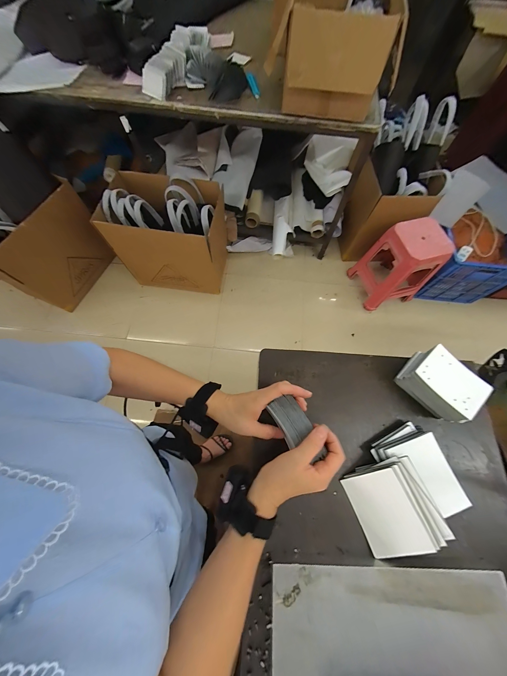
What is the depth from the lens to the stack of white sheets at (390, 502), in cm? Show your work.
Edges: (377, 463), (419, 555)
True size across the view ≈ 15.6 cm
Size in the image = √((419 - 377)² + (555 - 463)²) = 101 px
Focal length ≈ 220 px
Depth = focal length × true size / size in the image = 220 × 15.6 / 101 = 34.0 cm
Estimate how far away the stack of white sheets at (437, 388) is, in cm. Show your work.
Edges: (410, 357), (478, 413)
True size across the view ≈ 15.4 cm
Size in the image = √((478 - 410)² + (413 - 357)²) = 88 px
Depth = focal length × true size / size in the image = 220 × 15.4 / 88 = 38.5 cm
